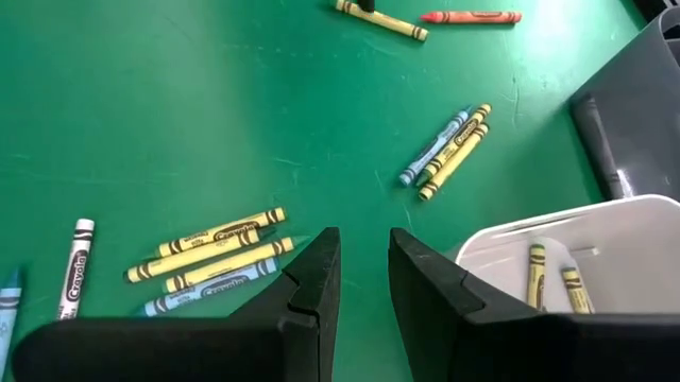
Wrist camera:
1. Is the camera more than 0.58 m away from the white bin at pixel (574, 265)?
nope
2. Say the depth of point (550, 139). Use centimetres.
27.2 cm
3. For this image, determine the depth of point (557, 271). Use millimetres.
234 mm
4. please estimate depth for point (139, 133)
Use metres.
0.231 m
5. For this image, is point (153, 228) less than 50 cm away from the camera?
yep
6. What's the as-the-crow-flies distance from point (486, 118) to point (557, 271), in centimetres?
12.2 cm
